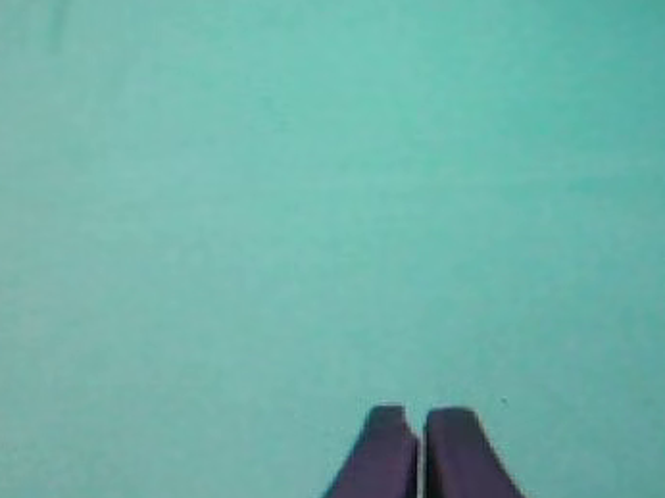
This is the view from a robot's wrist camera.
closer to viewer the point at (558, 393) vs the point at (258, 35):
The point at (558, 393)
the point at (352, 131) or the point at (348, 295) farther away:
The point at (352, 131)
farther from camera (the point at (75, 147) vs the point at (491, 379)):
The point at (75, 147)
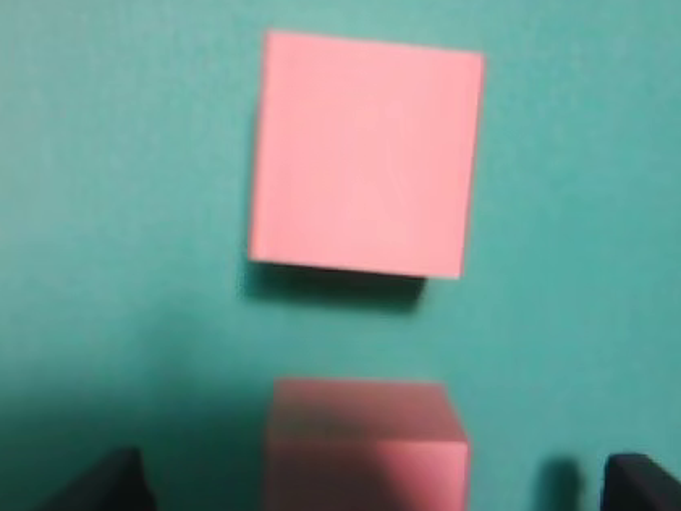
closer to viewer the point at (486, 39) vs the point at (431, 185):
The point at (431, 185)
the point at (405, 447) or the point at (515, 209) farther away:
The point at (515, 209)
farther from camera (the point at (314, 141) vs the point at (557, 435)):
The point at (557, 435)
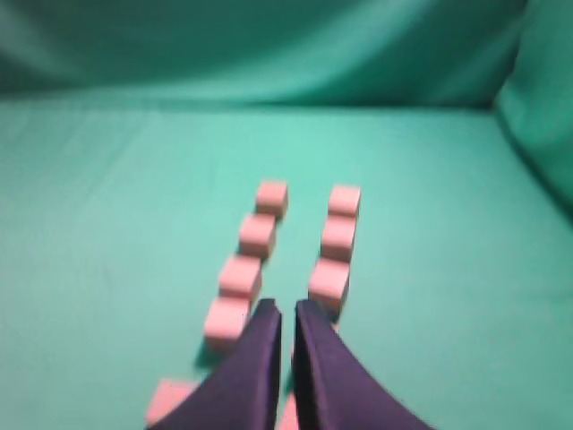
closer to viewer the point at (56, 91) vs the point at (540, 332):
The point at (540, 332)
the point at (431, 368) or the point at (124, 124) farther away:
The point at (124, 124)
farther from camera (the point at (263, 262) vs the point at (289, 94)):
The point at (289, 94)
